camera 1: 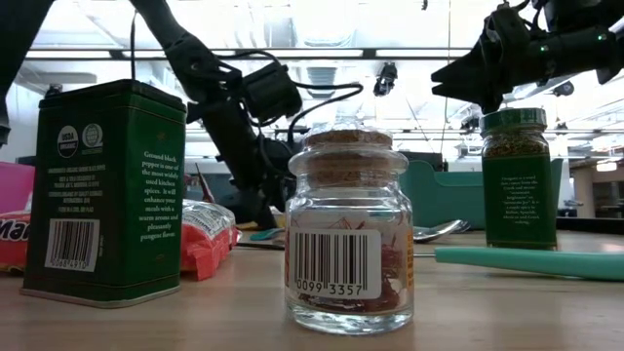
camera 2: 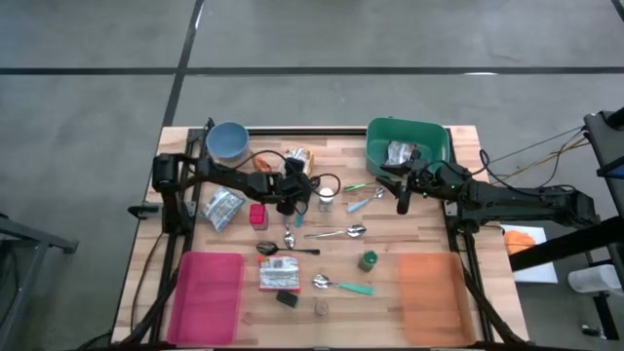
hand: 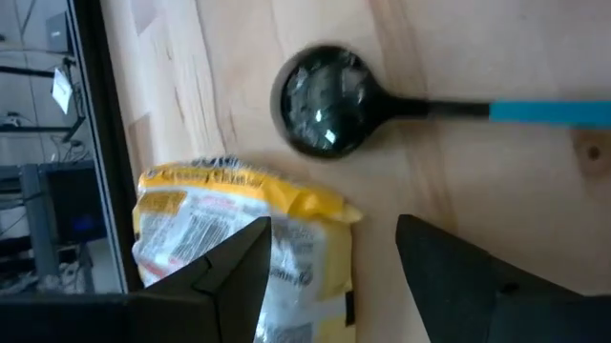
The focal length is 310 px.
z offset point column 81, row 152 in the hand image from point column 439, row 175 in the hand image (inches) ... 104.9
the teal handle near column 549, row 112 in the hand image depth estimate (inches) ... 2.9
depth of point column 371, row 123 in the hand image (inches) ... 3.7
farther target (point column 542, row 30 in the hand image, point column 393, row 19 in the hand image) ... point column 393, row 19 in the hand image
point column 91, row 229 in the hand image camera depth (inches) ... 86.1
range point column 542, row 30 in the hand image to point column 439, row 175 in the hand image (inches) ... 1.8
